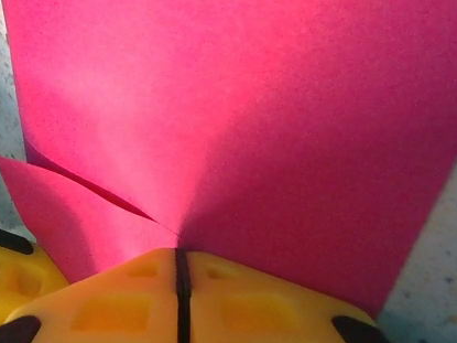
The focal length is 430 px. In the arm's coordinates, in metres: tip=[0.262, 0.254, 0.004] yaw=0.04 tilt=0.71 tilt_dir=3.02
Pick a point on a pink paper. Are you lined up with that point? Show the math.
Pink paper: pixel (261, 34)
Going straight down, the gripper lands at: (187, 268)
Offset right in the image ~ 0.017 m
Offset up in the image ~ 0.052 m
Image right, in the arm's axes = (cos(yaw), sin(yaw)) = (cos(0.04), sin(0.04)) = (0.999, 0.040)
Image up, in the arm's axes = (-sin(yaw), cos(yaw)) = (-0.040, 0.999)
Move = offset right * image right + offset up * image up = 0.017 * (0.999, 0.040) + 0.052 * (-0.040, 0.999) = (0.015, 0.053) m
Target = tip + move = (0.262, 0.254) + (0.015, 0.053) = (0.277, 0.307) m
Length of the move = sqrt(0.015**2 + 0.053**2) = 0.055 m
Lined up (within 0.02 m)? 0.055 >= 0.02, so no
